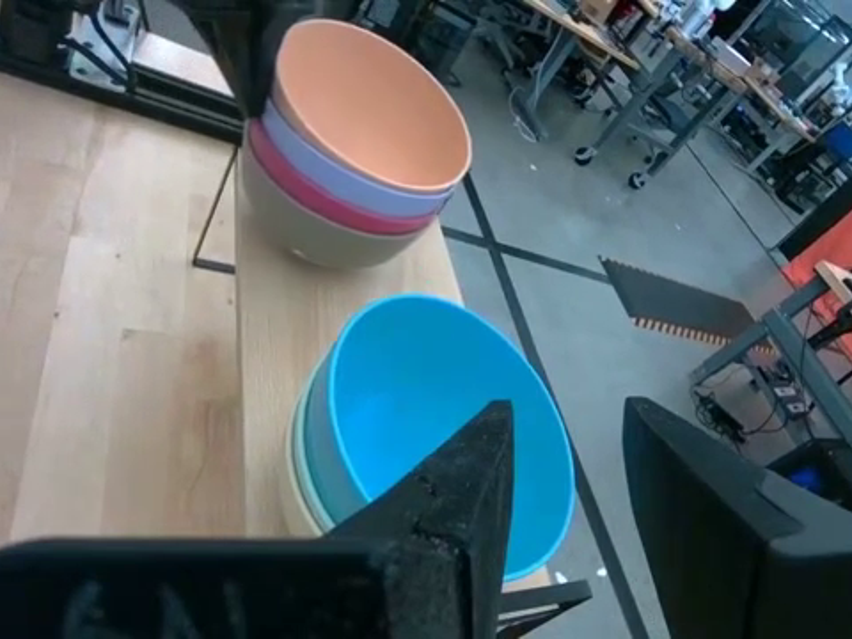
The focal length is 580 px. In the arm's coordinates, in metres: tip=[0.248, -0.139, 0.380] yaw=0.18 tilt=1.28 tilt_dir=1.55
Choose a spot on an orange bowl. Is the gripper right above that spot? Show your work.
Orange bowl: at (373, 110)
Going straight down, the gripper lands: below the picture
Error right in the picture ≈ -0.054 m
Error up in the picture ≈ 0.369 m
Picture right, in the arm's axes = (cos(yaw), sin(yaw)) = (cos(0.18), sin(0.18)) = (0.984, 0.179)
Picture up, in the arm's axes = (-sin(yaw), cos(yaw)) = (-0.179, 0.984)
Move = error right × picture right + error up × picture up = -0.054 × (0.984, 0.179) + 0.369 × (-0.179, 0.984) = (-0.119, 0.353) m
Goal = tip + move = (0.248, -0.139) + (-0.119, 0.353) = (0.129, 0.214) m
Length of the move = √((-0.119)² + 0.353²) = 0.373 m
Lined up (within 0.02 m)? 0.373 ≥ 0.02, so no
